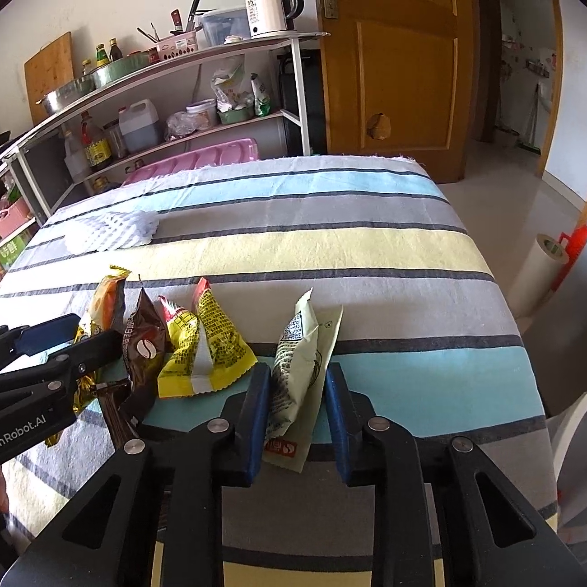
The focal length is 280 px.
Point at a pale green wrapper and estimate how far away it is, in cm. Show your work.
Pixel: (301, 352)
Edges: (273, 361), (314, 369)
Size in pixels = √((314 − 273)² + (369 − 361)²) = 42 px
True size ≈ 1.8 cm
Distance from the camera = focal length × true size ÷ size in pixels = 280 × 1.8 ÷ 42 = 12.0 cm
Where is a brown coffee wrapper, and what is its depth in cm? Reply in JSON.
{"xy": [143, 352], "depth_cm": 12.8}
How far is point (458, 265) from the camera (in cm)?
16.4
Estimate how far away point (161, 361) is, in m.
0.13
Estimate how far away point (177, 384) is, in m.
0.12
